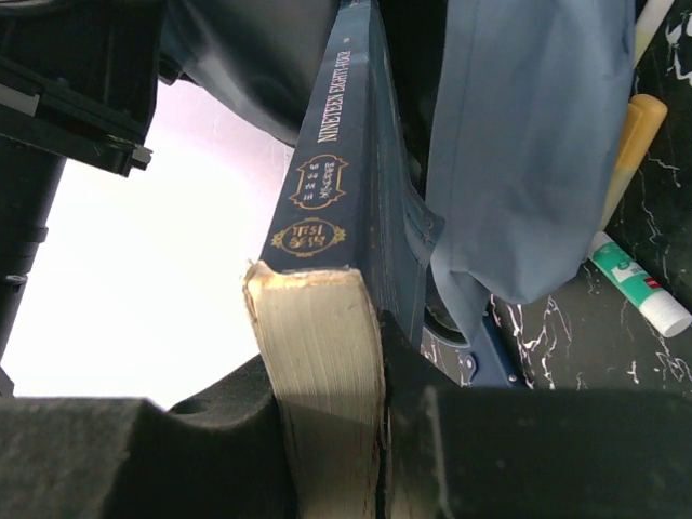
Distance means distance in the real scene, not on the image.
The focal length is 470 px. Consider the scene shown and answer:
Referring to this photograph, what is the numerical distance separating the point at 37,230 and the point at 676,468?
0.776 ft

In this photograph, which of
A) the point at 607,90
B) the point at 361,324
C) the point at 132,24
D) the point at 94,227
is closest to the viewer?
the point at 361,324

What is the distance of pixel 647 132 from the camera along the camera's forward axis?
0.878ft

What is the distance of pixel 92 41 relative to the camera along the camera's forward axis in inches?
8.31

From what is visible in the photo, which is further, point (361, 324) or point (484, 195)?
point (484, 195)

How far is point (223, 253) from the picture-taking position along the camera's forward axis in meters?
0.784

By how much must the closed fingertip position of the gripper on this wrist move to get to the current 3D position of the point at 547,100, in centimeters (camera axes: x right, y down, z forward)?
(11.7, -11.2, 11.7)

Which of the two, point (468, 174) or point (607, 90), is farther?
point (468, 174)

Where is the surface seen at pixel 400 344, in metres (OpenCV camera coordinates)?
(0.012, 0.019, 0.106)

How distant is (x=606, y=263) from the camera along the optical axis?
308 mm

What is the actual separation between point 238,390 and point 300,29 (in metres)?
0.275

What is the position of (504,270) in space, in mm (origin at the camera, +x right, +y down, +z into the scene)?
(108, 8, 314)

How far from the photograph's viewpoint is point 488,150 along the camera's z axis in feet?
0.924

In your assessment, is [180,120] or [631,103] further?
[180,120]

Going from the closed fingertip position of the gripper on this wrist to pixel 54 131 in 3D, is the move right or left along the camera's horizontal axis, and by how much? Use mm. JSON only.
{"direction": "left", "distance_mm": 114}

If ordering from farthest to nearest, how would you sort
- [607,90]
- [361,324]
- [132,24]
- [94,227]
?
[94,227]
[607,90]
[132,24]
[361,324]

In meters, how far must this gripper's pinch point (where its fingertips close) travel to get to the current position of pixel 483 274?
0.191

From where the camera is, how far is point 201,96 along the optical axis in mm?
773

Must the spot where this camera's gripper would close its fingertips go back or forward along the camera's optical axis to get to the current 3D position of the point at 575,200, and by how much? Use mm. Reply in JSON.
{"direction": "forward", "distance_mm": 129}

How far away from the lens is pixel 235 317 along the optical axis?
2.590ft

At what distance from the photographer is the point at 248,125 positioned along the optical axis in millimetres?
792

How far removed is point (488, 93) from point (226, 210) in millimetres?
588

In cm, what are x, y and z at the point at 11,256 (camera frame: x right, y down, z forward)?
(-13.7, -0.1, 19.8)

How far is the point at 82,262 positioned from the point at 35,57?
0.610m

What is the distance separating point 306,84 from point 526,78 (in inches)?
5.77

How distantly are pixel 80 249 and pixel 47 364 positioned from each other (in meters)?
0.180

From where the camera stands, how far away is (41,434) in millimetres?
33
